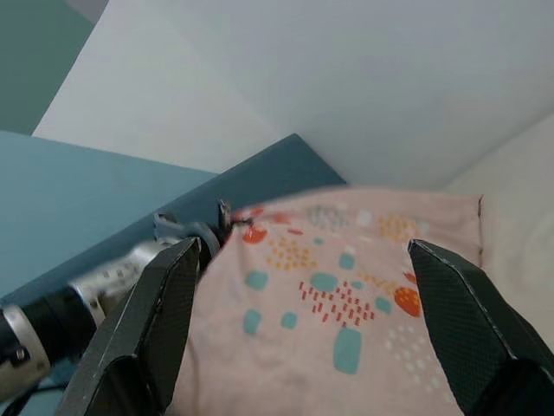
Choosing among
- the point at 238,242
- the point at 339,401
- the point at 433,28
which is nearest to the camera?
the point at 339,401

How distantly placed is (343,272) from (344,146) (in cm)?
65.4

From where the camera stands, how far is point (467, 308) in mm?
80

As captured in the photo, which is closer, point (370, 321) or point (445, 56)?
point (370, 321)

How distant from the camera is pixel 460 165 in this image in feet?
2.81

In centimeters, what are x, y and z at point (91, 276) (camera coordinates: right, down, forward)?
(-17.2, 6.7, 31.7)

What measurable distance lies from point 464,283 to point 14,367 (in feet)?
0.98

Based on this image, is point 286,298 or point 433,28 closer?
point 286,298

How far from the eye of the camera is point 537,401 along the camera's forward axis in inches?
2.61

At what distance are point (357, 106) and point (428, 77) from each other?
185 mm

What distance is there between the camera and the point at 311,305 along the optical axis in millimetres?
375

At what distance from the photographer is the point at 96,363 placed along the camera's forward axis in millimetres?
64

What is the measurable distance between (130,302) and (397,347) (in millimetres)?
316

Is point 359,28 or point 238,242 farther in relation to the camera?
point 359,28

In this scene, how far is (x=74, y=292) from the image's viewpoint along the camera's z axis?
29.4cm

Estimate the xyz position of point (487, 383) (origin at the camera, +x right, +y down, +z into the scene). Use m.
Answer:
(0.043, 0.037, 0.072)

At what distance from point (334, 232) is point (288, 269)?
0.12 meters

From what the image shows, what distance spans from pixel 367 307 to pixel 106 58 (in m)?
0.95

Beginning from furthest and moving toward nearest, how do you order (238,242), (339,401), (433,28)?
(433,28) > (238,242) > (339,401)

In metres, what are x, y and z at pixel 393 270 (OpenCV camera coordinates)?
(0.141, 0.083, 0.428)

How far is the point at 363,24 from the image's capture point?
33.71 inches

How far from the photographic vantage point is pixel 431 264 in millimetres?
99

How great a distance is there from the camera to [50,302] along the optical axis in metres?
0.28
